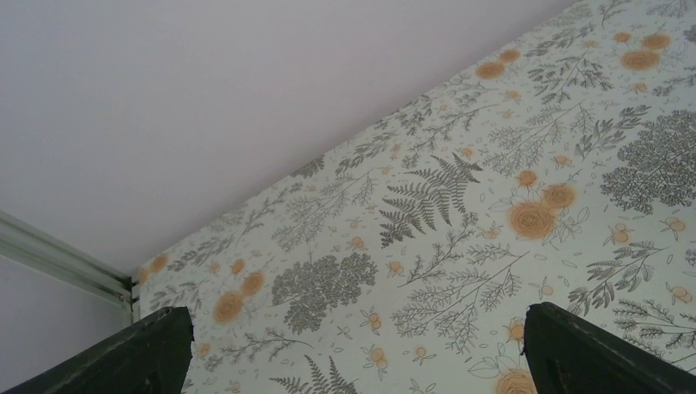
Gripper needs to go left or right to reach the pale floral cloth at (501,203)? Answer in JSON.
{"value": "right"}

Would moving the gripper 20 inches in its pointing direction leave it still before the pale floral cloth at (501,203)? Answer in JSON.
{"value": false}

